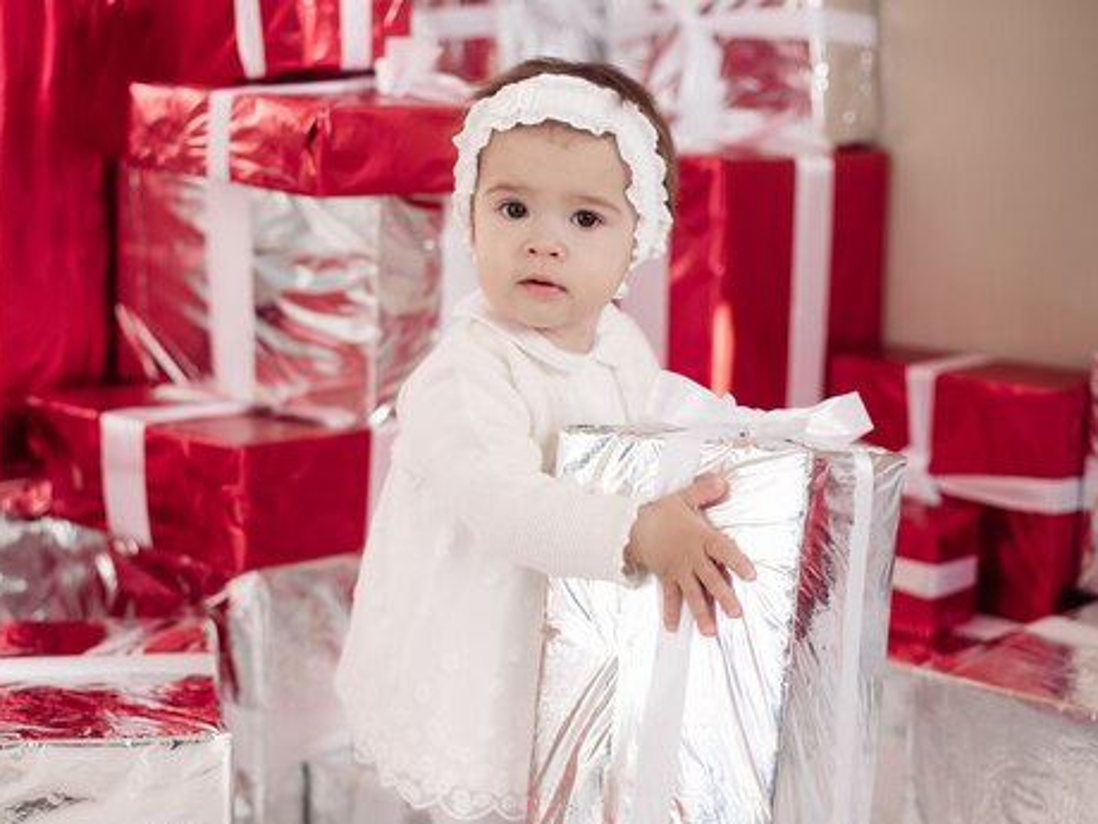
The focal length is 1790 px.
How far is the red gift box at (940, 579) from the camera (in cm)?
170.5
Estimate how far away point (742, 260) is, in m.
1.865
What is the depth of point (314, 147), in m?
1.594
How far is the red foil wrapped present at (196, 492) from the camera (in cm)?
163.9
